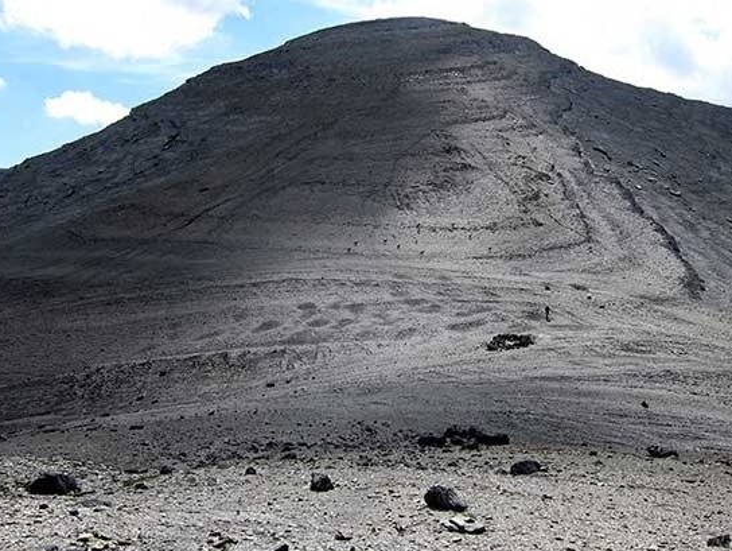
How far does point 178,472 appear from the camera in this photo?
9.86 metres

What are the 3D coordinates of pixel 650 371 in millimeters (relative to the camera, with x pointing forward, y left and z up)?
(14800, -4546, -1526)

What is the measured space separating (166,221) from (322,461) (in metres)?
17.4

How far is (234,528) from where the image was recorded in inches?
272

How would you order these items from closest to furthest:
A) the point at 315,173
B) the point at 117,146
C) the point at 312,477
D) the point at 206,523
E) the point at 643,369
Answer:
the point at 206,523, the point at 312,477, the point at 643,369, the point at 315,173, the point at 117,146

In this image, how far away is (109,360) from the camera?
17.3 meters

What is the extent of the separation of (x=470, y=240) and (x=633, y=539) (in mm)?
17069

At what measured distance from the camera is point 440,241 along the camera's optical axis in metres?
23.9

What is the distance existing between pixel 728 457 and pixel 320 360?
23.9 ft

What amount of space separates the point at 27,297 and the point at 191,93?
736 inches

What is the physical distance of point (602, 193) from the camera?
28.0m

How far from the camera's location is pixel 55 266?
80.2ft

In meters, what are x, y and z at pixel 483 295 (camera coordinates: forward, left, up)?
(19.78, -2.51, -0.43)

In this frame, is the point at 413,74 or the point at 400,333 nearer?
the point at 400,333

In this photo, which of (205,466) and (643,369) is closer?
(205,466)

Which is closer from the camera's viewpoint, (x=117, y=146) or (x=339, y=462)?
(x=339, y=462)

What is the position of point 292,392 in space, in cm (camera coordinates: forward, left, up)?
(1407, 112, -178)

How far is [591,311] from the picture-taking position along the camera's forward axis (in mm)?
18972

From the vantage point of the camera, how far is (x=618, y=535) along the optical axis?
24.2ft

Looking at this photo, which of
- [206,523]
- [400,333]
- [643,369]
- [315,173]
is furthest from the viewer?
[315,173]

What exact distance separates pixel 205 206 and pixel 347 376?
43.8 ft

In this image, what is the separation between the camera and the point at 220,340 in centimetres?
1757

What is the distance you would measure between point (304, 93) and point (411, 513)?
98.2 ft
